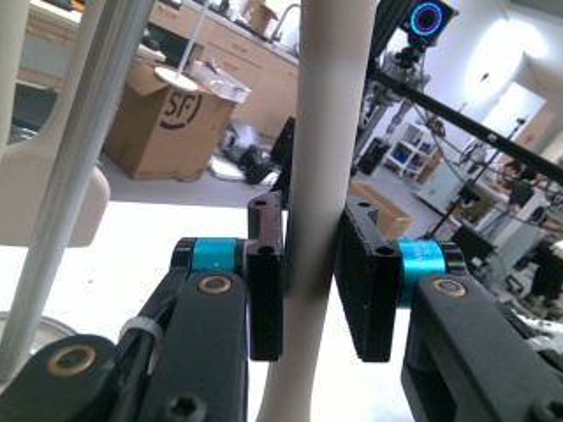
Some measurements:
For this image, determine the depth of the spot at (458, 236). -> 2.95 meters
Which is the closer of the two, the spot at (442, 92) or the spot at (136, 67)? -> the spot at (136, 67)
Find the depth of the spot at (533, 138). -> 5.20 meters
